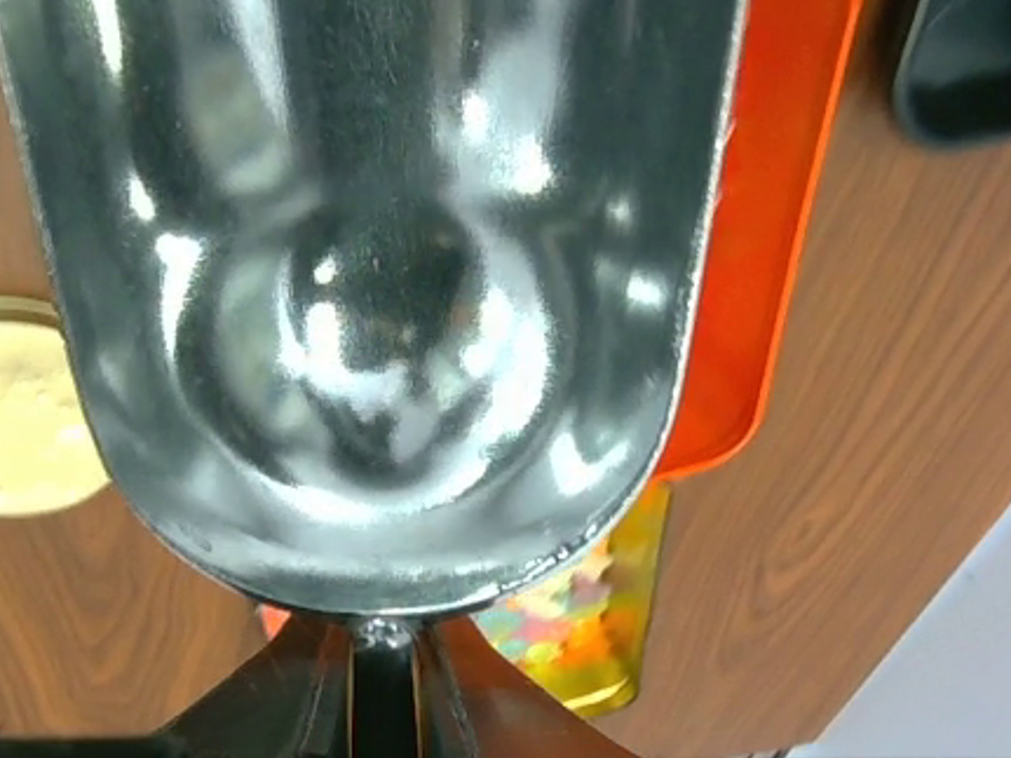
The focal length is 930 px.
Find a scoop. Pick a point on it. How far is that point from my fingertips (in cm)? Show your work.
Where the fingertips would meet: pixel (385, 588), depth ≈ 14.9 cm
Scoop: pixel (371, 163), depth ≈ 7.6 cm
Ahead = object depth - fingertip depth = 7.6 - 14.9 = -7.3 cm
Right of the fingertips ≈ 0.0 cm
Down from the fingertips ≈ -4.4 cm
Total distance = √(ahead² + right² + down²) = √((-7.3)² + 0.0² + (-4.4)²) = 8.5 cm
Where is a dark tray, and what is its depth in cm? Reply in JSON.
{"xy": [976, 80], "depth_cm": 33.1}
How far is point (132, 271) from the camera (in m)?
0.08
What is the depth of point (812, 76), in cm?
25.8
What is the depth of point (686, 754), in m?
0.67
